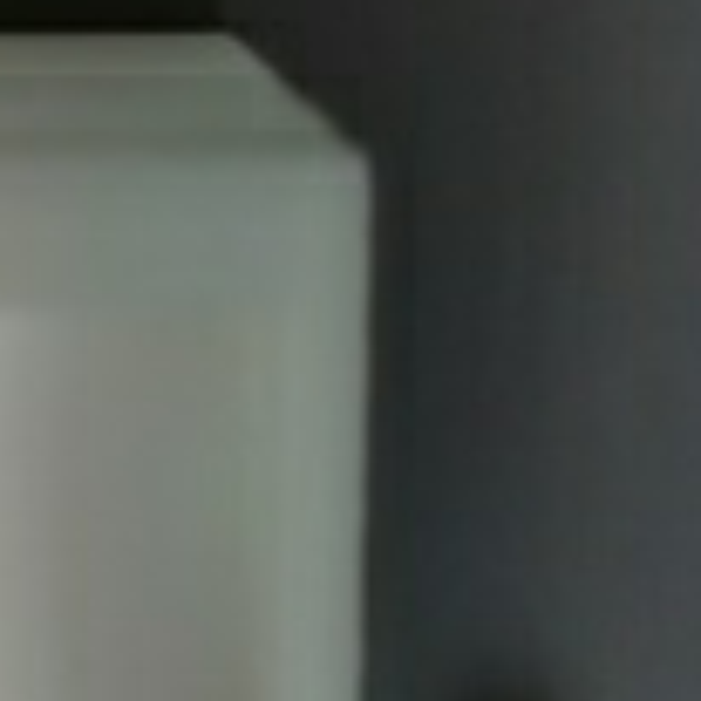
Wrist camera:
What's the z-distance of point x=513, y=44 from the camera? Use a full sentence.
Point x=513, y=44 lies at roughly 18.3 cm from the camera.
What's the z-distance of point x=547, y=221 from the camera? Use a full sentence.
Point x=547, y=221 lies at roughly 18.7 cm from the camera.
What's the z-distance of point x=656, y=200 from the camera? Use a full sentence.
Point x=656, y=200 lies at roughly 19.0 cm from the camera.
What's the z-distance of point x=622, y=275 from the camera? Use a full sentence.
Point x=622, y=275 lies at roughly 19.0 cm from the camera.
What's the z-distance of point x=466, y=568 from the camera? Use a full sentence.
Point x=466, y=568 lies at roughly 18.9 cm from the camera.
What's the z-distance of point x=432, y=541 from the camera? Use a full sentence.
Point x=432, y=541 lies at roughly 18.7 cm from the camera.
